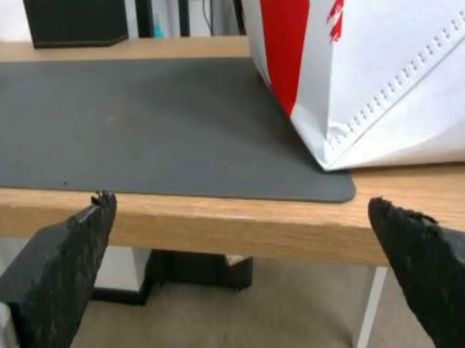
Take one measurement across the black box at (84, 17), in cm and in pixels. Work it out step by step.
True size: about 23.2 cm
Edges: (27, 20), (125, 15)
Size in pixels = sqrt((125 - 27)^2 + (20 - 15)^2) = 98 px
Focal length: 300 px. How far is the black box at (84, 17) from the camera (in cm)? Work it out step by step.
Depth = focal length * true size / size in pixels = 300 * 23.2 / 98 = 71.0 cm
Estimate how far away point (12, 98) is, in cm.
41.5
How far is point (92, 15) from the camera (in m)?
0.695
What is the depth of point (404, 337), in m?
1.067
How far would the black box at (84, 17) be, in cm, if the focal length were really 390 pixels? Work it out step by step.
Depth = focal length * true size / size in pixels = 390 * 23.2 / 98 = 92.3 cm
